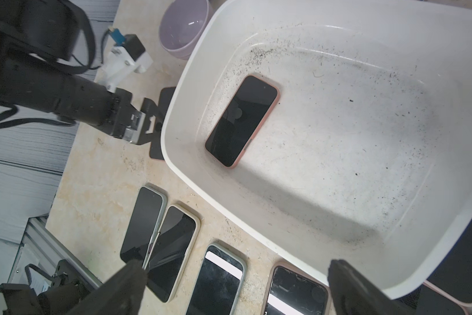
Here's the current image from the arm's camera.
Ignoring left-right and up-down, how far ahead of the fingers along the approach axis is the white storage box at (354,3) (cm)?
20.9 centimetres
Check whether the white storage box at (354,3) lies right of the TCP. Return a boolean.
true
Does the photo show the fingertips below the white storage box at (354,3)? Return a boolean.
true
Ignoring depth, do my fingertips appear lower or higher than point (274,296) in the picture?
higher
